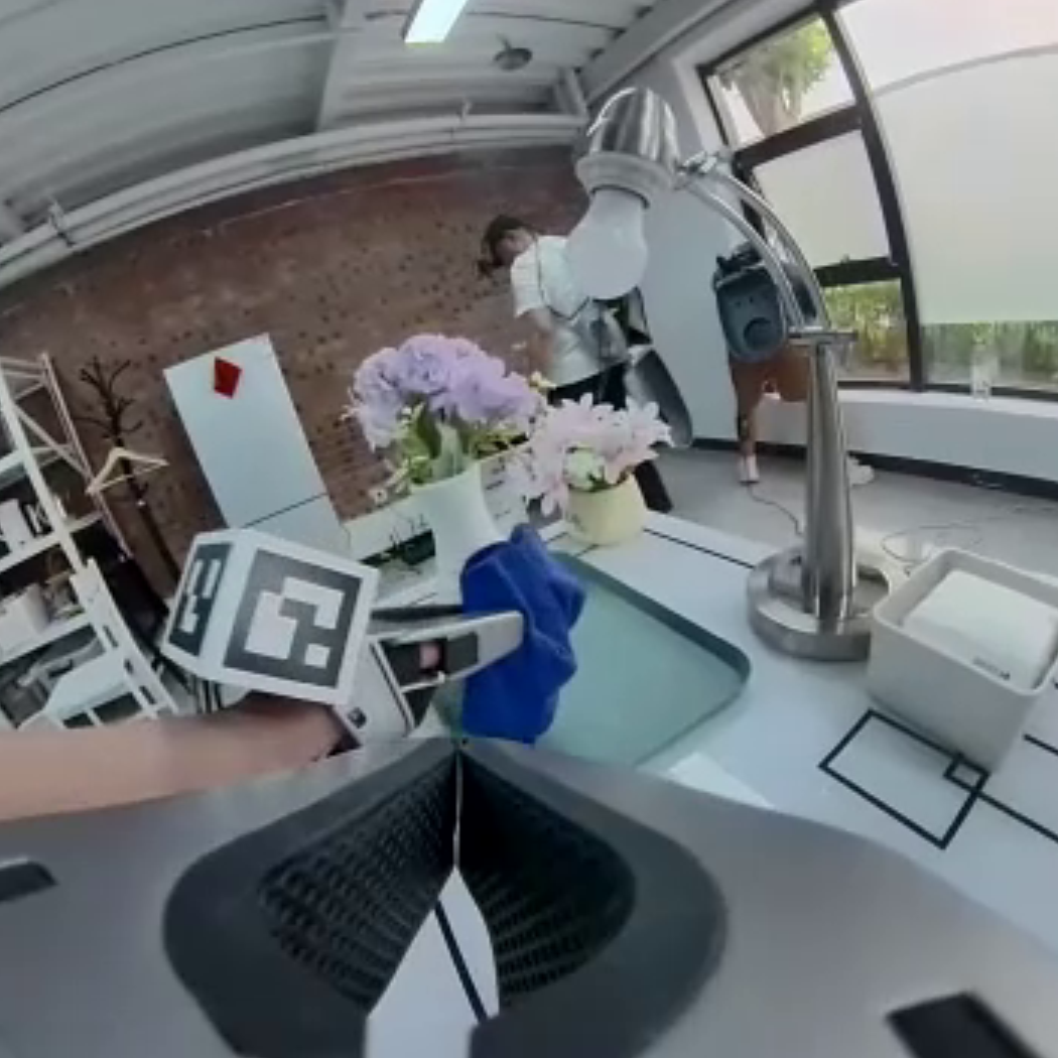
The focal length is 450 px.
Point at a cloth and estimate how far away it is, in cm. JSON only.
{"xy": [512, 702], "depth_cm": 30.2}
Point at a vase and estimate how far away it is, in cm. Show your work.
Position in the image: (612, 515)
Opposite edges: (573, 522), (644, 505)
Span in pixels = √((644 − 573)² + (522 − 505)²) = 73 px
True span ≈ 10.1 cm
Distance from the camera = focal length × true span / span in pixels = 450 × 10.1 / 73 = 62.3 cm
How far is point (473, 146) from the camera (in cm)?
262.7
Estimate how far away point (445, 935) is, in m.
0.221
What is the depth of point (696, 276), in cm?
269.5
